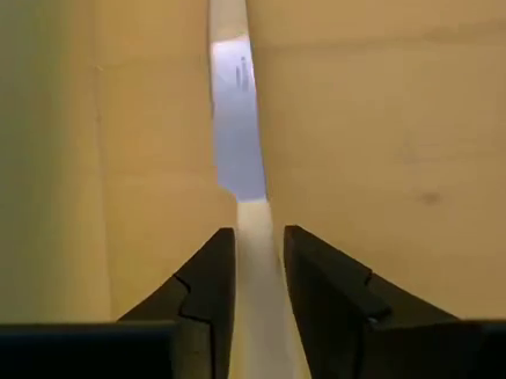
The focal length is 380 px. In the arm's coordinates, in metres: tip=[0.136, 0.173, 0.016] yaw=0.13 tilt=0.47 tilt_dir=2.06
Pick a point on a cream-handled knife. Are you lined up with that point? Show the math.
Cream-handled knife: pixel (239, 124)
Going straight down, the gripper lands at: (263, 233)
Error right in the picture ≈ -0.006 m
Error up in the picture ≈ 0.037 m
Picture right, in the arm's axes = (cos(yaw), sin(yaw)) = (cos(0.13), sin(0.13)) = (0.992, 0.130)
Picture up, in the arm's axes = (-sin(yaw), cos(yaw)) = (-0.130, 0.992)
Move = error right * picture right + error up * picture up = -0.006 * (0.992, 0.130) + 0.037 * (-0.130, 0.992) = (-0.011, 0.036) m
New position = tip + move = (0.136, 0.173) + (-0.011, 0.036) = (0.125, 0.209) m
Length of the move = sqrt((-0.011)^2 + 0.036^2) = 0.038 m
Lined up (within 0.02 m)? 0.038 >= 0.02, so no
